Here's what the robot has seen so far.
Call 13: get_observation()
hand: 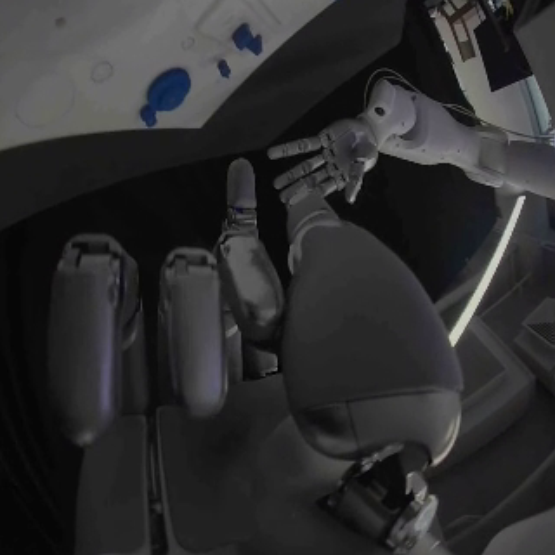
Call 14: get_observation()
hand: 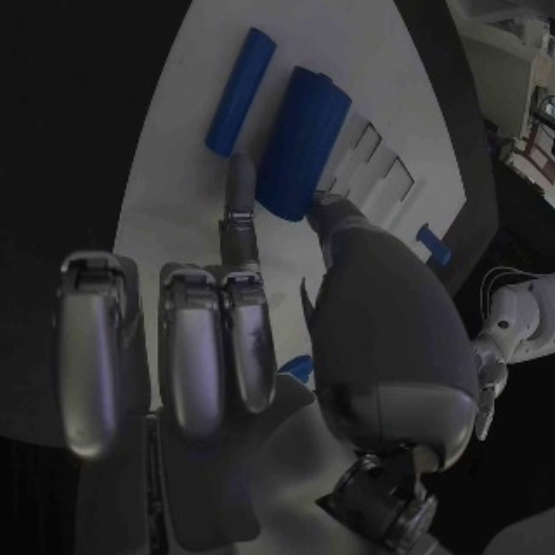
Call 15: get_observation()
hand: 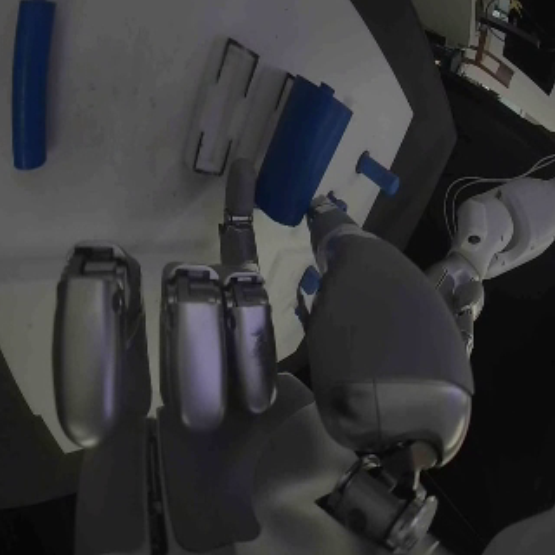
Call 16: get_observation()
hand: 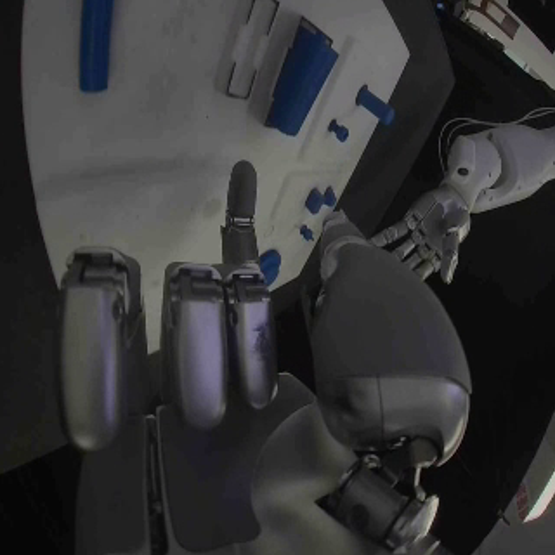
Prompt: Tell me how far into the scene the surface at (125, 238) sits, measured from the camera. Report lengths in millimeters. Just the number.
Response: 138

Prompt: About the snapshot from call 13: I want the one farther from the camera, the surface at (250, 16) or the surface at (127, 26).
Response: surface at (250, 16)

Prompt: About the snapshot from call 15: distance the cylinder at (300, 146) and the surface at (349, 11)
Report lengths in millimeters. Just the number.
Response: 104

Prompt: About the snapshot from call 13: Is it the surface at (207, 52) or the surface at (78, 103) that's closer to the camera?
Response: surface at (78, 103)

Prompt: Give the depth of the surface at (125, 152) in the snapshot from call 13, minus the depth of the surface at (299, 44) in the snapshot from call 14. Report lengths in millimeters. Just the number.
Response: 211

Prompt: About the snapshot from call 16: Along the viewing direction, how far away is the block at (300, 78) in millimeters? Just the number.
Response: 126

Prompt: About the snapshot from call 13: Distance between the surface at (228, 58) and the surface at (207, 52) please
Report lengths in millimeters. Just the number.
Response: 42

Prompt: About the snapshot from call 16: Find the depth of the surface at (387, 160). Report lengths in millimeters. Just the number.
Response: 422

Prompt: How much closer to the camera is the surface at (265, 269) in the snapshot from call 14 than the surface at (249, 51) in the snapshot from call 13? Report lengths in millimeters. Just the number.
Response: 87

